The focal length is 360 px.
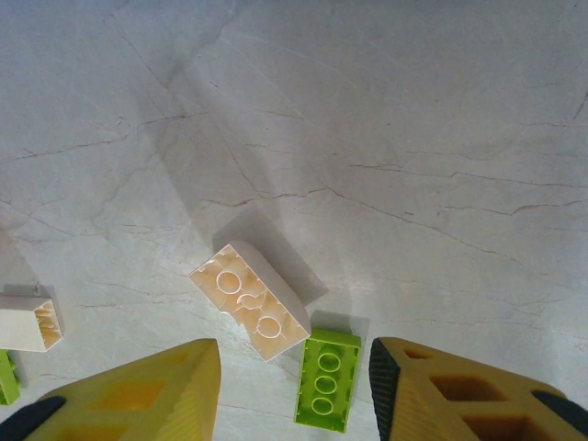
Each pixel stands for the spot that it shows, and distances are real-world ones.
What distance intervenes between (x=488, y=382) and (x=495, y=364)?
0.161 metres

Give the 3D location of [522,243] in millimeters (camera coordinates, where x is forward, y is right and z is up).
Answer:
(177, 115, -11)

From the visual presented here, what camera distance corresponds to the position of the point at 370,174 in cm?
17.9

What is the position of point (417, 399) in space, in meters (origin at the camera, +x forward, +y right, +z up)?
(0.063, 0.023, -0.031)

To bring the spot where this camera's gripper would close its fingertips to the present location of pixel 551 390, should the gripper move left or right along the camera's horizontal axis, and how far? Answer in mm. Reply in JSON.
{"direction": "right", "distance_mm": 45}

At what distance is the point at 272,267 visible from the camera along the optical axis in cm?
19.8

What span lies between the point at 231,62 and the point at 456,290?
0.163 metres

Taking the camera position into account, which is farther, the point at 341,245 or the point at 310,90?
the point at 341,245

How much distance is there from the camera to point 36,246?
0.227 m

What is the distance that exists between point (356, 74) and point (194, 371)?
14.4 centimetres

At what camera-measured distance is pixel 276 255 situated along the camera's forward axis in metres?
0.201

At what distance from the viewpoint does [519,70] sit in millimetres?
154

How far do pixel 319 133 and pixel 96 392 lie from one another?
0.143 m

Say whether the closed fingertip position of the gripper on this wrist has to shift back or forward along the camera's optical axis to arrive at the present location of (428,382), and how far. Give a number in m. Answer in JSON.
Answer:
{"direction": "back", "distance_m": 0.026}

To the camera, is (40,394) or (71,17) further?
(40,394)

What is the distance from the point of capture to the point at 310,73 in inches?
6.65

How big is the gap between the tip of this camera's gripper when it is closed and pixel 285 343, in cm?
10.3

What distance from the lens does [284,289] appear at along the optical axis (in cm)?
19.5

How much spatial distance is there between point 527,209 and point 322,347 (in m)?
0.127

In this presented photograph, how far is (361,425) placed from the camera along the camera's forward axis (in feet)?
0.750

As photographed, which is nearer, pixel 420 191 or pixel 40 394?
pixel 420 191

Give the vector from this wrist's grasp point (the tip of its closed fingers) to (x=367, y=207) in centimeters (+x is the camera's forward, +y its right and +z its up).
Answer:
(9.1, 3.8, 4.2)

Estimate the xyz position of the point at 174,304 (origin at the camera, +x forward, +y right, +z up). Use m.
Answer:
(0.223, -0.072, -0.051)

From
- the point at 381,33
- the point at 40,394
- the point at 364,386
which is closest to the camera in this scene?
the point at 381,33

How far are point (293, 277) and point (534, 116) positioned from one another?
5.49 inches

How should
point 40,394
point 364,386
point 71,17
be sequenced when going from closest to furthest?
point 71,17 → point 364,386 → point 40,394

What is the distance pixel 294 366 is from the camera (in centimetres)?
22.3
